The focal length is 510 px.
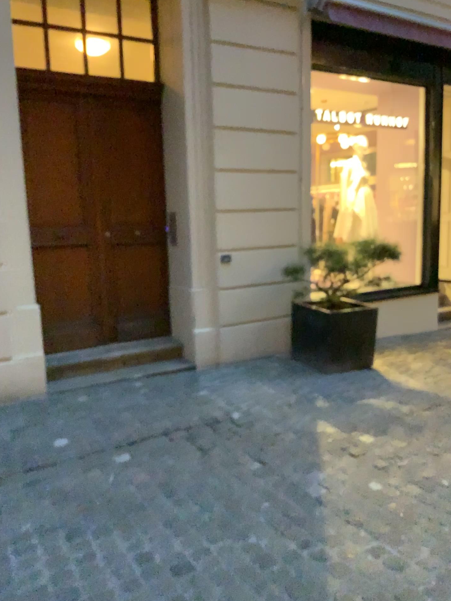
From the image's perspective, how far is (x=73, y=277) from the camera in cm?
483

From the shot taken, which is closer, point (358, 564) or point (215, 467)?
point (358, 564)

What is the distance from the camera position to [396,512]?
7.74 ft

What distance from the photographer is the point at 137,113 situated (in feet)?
16.3

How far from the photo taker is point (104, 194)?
4881 mm

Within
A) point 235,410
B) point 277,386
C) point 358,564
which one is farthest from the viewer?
point 277,386

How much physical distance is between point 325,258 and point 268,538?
125 inches

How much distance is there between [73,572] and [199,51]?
4.25 metres

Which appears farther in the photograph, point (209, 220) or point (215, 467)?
point (209, 220)

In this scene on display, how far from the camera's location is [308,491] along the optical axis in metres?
2.58

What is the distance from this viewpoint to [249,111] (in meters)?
4.89

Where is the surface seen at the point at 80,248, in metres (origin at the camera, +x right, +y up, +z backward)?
(-1.38, 0.49, -4.82)

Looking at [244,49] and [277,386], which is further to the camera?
[244,49]

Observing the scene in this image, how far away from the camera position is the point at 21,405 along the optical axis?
398cm

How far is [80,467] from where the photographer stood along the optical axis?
298 centimetres

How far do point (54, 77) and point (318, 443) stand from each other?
3.75m

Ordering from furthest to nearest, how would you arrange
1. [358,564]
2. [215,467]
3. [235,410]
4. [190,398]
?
[190,398], [235,410], [215,467], [358,564]

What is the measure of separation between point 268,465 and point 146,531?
87 cm

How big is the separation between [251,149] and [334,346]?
6.77 ft

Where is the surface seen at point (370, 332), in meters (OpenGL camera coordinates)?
(1.41, -0.31, -4.96)

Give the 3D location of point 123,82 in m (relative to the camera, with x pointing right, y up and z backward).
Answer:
(-0.96, 2.05, -4.78)

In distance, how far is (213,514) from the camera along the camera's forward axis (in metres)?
2.38

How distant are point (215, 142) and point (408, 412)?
2.92m
